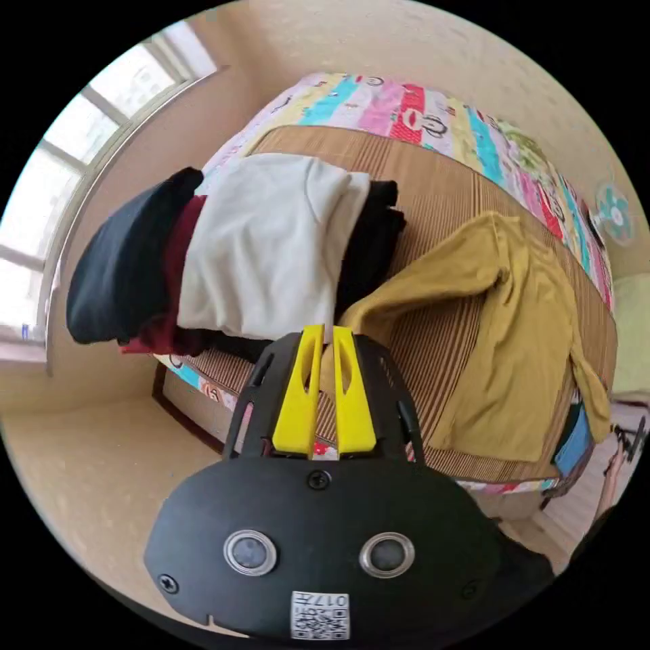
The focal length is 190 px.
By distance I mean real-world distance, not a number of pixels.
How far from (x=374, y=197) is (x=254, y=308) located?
0.812 feet

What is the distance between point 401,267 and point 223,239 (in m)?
0.297

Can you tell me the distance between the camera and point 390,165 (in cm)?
34.4

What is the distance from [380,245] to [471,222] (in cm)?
24.9

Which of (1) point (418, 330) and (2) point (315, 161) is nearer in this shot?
(2) point (315, 161)

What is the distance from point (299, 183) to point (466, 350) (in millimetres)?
395

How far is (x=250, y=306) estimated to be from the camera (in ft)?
0.669

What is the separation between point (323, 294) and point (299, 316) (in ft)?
0.108

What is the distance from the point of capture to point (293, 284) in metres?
0.191

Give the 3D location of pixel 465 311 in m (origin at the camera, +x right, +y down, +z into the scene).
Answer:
(0.265, -0.040, 0.312)

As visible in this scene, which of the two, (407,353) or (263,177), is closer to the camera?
(263,177)

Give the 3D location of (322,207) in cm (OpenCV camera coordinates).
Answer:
(-0.7, -15.1, 20.2)

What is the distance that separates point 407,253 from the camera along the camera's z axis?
1.082 ft

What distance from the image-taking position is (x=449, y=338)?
1.029 feet

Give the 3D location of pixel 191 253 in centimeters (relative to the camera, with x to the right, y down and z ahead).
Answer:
(-17.8, -10.2, 19.6)

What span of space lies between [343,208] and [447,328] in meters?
0.272

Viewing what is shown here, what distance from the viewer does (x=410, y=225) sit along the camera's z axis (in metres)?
0.332

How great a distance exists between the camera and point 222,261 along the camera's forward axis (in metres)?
0.199

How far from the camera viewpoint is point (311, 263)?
18.8 centimetres

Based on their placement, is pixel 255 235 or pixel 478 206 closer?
pixel 255 235

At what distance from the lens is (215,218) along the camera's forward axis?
203mm
